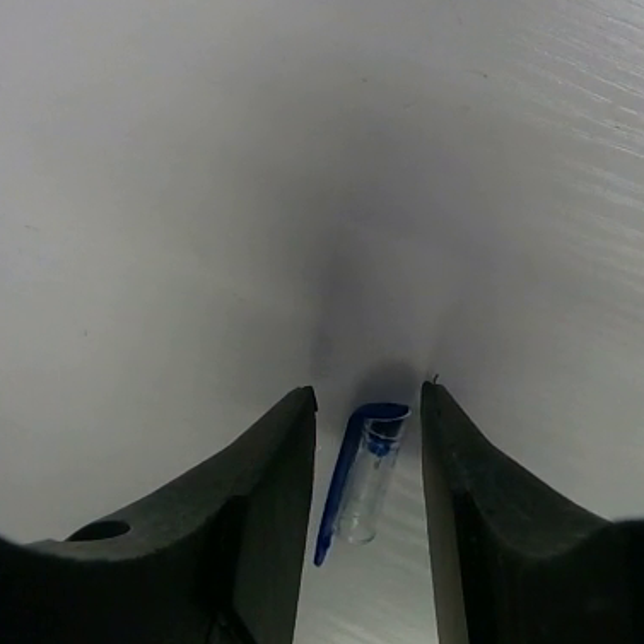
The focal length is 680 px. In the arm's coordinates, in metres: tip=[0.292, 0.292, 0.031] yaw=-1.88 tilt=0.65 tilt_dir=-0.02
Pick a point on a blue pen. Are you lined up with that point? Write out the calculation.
Blue pen: at (362, 467)
Where the gripper would land if lowered straight down: (373, 392)
Error right in the picture ≈ -0.003 m
Error up in the picture ≈ -0.020 m
Picture right, in the arm's axes = (cos(yaw), sin(yaw)) = (cos(-1.88), sin(-1.88)) = (-0.304, -0.953)
Picture up, in the arm's axes = (-sin(yaw), cos(yaw)) = (0.953, -0.304)
Move = error right × picture right + error up × picture up = -0.003 × (-0.304, -0.953) + (-0.020) × (0.953, -0.304) = (-0.018, 0.009) m
New position = tip + move = (0.292, 0.292) + (-0.018, 0.009) = (0.274, 0.301) m
Distance to move = √((-0.018)² + 0.009²) = 0.02012 m
Lined up (within 0.02 m)? 0.02012 ≥ 0.02, so no
